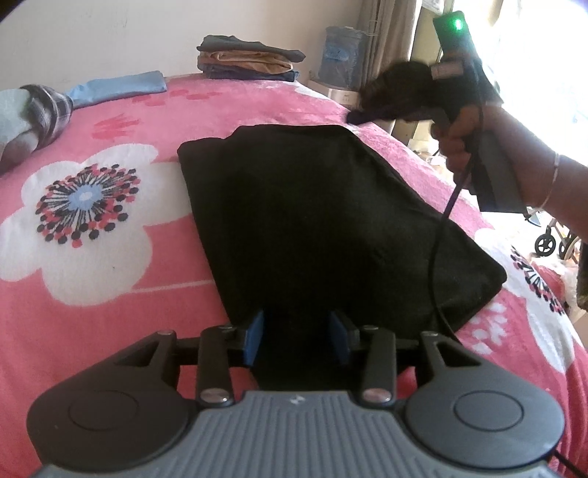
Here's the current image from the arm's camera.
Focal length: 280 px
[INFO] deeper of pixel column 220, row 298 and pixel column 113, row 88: pixel column 113, row 88
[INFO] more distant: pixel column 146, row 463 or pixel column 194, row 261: pixel column 194, row 261
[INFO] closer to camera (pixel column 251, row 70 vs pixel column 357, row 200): pixel column 357, row 200
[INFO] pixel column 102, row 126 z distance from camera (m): 0.338
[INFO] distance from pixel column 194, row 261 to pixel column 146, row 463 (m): 0.163
